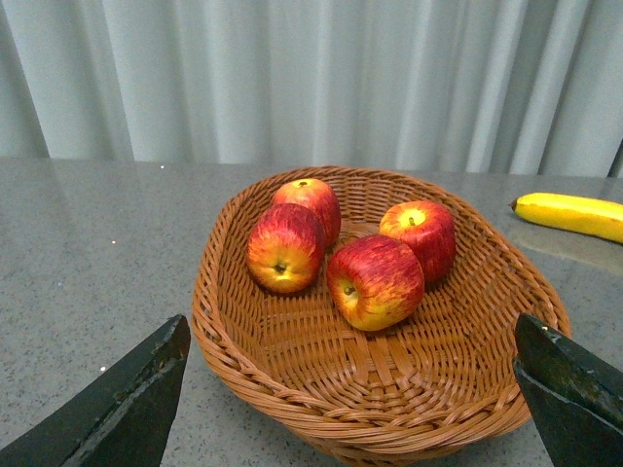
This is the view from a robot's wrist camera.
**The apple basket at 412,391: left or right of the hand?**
right

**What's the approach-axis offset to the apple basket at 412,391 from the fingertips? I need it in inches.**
roughly 3.4 inches

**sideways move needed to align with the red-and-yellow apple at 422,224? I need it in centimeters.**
8.2 centimeters right

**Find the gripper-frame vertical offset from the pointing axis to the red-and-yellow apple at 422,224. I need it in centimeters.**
7.7 centimeters down

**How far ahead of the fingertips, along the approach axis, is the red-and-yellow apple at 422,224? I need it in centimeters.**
roughly 20.0 centimeters

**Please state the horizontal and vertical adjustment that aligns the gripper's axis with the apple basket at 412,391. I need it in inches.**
2.2 inches right / 5.4 inches down

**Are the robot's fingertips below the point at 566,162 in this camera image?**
yes

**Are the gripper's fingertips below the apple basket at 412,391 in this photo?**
no

